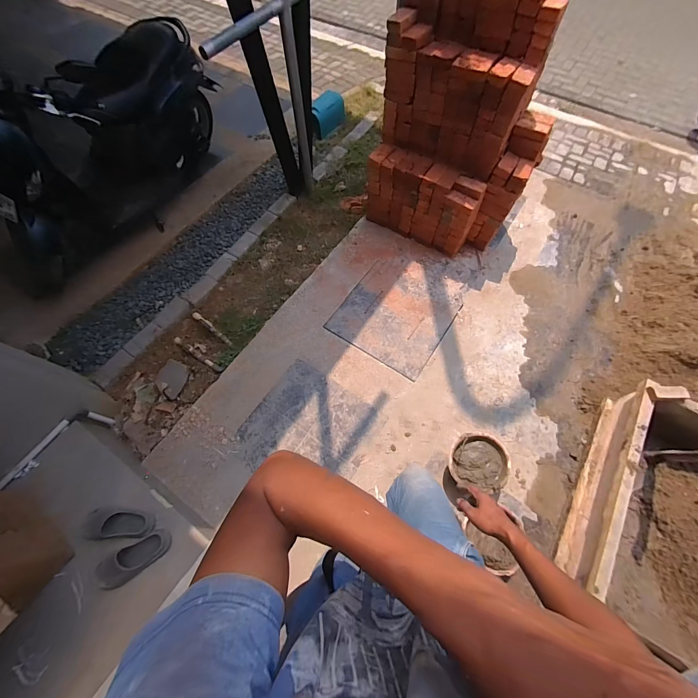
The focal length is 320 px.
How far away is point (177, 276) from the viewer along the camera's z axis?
2.034m

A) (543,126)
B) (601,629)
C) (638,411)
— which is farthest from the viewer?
(543,126)

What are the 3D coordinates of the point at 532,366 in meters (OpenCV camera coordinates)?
(0.988, 0.093, 1.723)

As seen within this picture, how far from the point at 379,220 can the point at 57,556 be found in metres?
2.262

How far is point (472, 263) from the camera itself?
6.693 feet

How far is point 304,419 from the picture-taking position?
63.16 inches

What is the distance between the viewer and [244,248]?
2.171m

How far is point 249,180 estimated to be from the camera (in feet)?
7.869

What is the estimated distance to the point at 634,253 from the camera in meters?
2.055

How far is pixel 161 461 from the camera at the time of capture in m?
1.482

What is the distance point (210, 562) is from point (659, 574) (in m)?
1.867

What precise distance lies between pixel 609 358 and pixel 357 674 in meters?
2.087

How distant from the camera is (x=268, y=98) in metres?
1.724

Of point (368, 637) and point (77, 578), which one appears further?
point (77, 578)

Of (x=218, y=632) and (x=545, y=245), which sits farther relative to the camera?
(x=545, y=245)

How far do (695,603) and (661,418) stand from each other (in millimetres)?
691

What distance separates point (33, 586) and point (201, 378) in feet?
3.140

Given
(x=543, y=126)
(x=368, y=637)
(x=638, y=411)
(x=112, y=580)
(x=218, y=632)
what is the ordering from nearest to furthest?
1. (x=218, y=632)
2. (x=368, y=637)
3. (x=112, y=580)
4. (x=638, y=411)
5. (x=543, y=126)

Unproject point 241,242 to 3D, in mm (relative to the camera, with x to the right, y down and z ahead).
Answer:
(-741, -735, 2203)

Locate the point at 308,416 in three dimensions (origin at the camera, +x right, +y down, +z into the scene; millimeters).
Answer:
(-206, 340, 1612)

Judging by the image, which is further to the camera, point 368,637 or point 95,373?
point 95,373

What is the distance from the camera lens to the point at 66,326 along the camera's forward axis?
1831 millimetres

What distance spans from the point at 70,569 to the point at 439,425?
1569 millimetres
